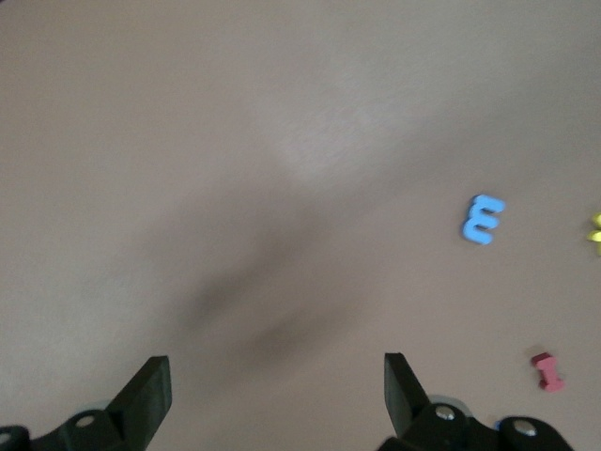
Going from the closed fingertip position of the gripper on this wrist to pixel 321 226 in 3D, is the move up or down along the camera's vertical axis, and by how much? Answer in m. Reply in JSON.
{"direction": "up", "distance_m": 0.060}

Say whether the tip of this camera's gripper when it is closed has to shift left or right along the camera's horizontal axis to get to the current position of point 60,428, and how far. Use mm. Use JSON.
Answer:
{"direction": "left", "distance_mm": 57}

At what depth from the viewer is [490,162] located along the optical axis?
0.291 m

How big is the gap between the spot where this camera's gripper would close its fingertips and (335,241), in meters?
0.147

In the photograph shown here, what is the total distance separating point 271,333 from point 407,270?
12.5 cm

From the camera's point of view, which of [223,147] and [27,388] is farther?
[27,388]

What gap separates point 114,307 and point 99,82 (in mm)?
181

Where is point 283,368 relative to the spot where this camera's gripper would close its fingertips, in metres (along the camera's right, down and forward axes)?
(-0.006, 0.062, 0.147)

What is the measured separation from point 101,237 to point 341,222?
19.5cm

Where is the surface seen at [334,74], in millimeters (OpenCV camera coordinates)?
(25, -118, 281)

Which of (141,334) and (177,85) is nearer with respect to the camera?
(177,85)

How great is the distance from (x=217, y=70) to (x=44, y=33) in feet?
0.437

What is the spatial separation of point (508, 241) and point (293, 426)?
0.796ft

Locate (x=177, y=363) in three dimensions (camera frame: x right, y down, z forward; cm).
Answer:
(-10.6, 11.6, 30.9)

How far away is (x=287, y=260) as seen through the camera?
299mm

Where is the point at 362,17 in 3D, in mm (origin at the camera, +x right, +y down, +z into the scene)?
(45, -160, 276)

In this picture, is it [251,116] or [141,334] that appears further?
[141,334]

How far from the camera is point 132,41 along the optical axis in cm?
27.5

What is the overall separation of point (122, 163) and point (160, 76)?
74mm

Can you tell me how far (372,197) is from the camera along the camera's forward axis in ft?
0.963

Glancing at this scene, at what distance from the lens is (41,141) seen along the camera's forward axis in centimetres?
28.4

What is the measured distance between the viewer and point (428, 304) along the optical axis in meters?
0.305

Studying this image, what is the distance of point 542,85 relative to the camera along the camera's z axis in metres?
0.284

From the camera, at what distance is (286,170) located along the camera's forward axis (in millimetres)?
290

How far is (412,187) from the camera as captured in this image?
293 millimetres
